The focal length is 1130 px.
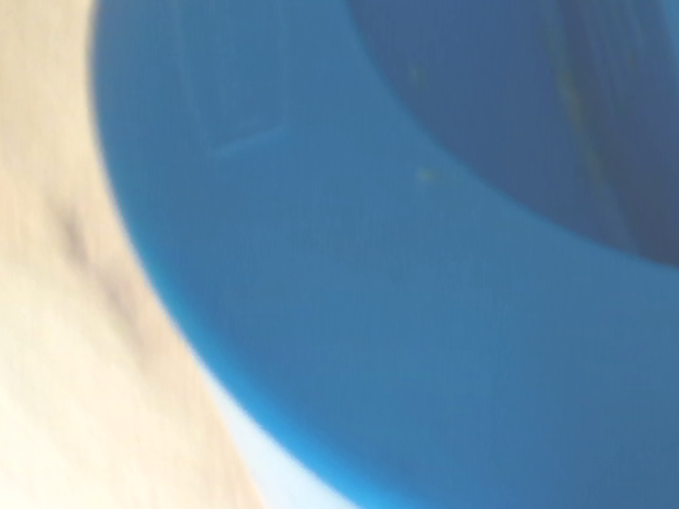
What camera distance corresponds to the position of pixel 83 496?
1.345 feet

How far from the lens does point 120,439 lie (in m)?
0.403

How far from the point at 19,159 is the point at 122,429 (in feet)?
0.345

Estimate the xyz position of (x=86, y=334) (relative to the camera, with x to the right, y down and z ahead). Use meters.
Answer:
(-0.082, 0.027, 0.381)

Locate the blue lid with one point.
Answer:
[592,235]

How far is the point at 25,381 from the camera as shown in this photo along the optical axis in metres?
0.383

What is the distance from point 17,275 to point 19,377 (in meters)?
0.038

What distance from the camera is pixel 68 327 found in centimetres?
37.8

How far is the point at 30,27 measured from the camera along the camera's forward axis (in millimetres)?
332

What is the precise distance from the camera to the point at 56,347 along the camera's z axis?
381mm

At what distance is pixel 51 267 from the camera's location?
0.368 meters

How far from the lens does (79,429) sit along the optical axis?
397 millimetres

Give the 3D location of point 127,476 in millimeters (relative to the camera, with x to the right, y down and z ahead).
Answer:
(-75, 79, 411)
